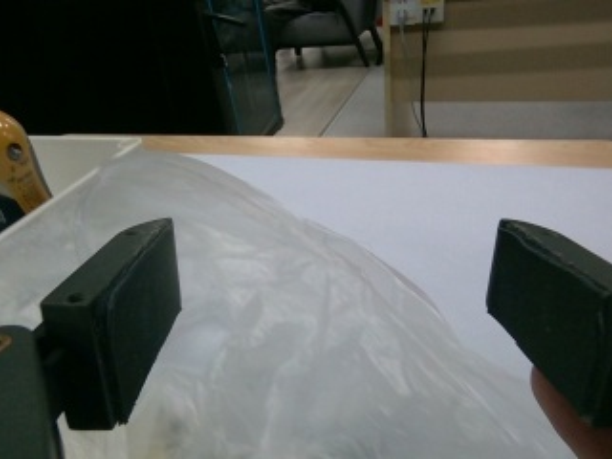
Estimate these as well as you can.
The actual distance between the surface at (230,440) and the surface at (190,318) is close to 8.5 cm.
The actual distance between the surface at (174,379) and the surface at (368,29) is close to 376.9 cm.
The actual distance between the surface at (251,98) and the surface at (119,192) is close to 166.4 cm.
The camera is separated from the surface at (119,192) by 31.9 cm.
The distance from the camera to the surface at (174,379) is 22.4 cm.
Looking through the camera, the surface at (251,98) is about 188.1 cm away.
